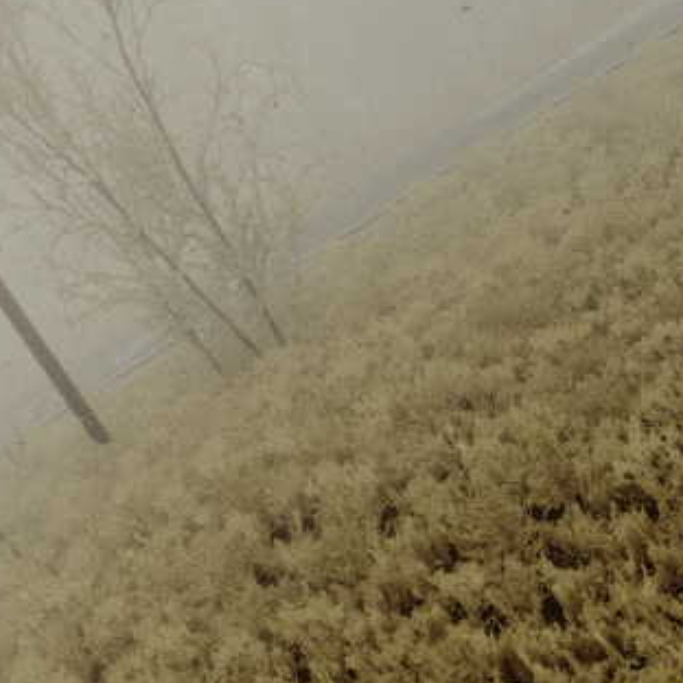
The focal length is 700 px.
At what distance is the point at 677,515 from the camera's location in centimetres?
469

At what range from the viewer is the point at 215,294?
484 inches

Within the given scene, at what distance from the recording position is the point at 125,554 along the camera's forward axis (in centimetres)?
786

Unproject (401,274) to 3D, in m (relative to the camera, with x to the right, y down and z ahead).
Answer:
(0.89, -1.04, 11.88)

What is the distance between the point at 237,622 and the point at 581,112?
1307 cm

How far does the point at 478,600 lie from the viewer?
5072 millimetres

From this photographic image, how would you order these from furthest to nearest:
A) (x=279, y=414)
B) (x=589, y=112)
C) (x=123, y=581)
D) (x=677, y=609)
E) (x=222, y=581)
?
(x=589, y=112) > (x=279, y=414) > (x=123, y=581) > (x=222, y=581) > (x=677, y=609)

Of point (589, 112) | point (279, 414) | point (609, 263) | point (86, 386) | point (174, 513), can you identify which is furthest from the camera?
point (86, 386)

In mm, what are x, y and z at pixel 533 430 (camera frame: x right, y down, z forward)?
(1425, 710, 5712)

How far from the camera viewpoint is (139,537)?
8032 mm

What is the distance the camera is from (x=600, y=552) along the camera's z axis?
5.12 meters

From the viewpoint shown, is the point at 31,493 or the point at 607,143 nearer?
the point at 31,493

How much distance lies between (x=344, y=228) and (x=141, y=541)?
1234 cm

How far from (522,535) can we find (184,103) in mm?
33252

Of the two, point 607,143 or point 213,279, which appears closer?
point 213,279

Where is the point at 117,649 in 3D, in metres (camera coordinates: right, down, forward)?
(-2.24, 3.08, 6.51)

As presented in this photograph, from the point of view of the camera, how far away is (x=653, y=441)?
511 cm

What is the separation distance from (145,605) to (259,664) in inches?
82.7

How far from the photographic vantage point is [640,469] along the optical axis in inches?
199

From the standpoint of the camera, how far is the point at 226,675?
516 cm

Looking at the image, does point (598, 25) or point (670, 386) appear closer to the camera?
point (670, 386)

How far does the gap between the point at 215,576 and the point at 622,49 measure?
20.1m

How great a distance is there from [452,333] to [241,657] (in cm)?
468
